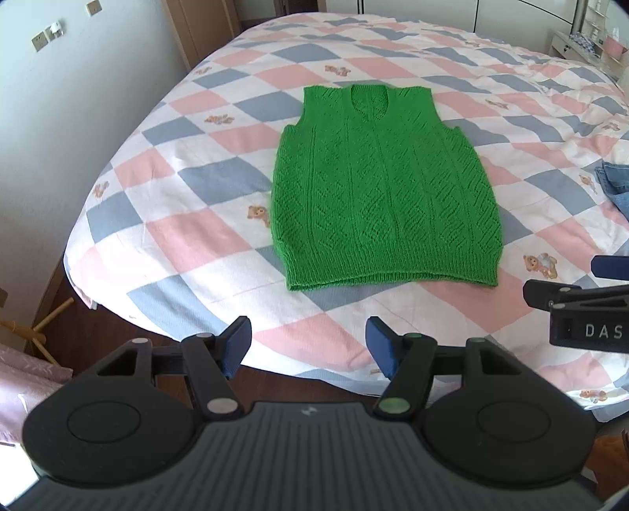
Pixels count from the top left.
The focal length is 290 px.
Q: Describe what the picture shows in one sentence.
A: A green knitted vest lies flat on a bed with a pink, blue and white checked cover, seen from above a black gripper in a bedroom.
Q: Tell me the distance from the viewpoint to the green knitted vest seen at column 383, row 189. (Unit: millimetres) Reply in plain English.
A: It's roughly 456 mm from the lens.
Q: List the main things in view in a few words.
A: Bed, green knitted vest, black gripper, blue denim item, white furniture, wall sockets
